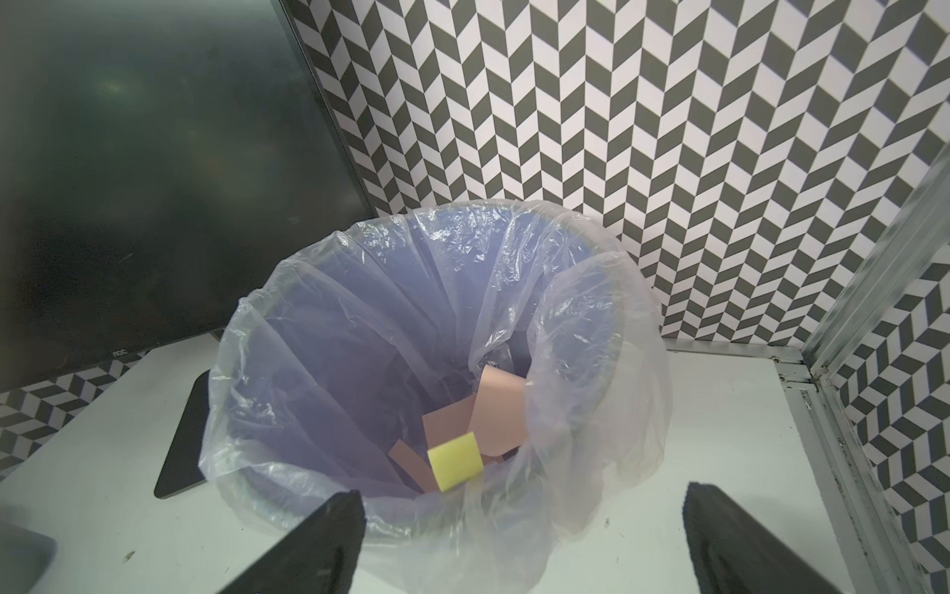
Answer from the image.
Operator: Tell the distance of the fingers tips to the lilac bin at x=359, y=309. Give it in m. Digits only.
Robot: 0.229
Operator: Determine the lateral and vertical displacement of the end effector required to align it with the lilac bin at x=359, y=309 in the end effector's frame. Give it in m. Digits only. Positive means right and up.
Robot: [-0.122, -0.039]
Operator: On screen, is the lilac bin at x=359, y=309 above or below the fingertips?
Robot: above
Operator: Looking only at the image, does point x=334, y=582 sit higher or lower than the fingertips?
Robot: lower
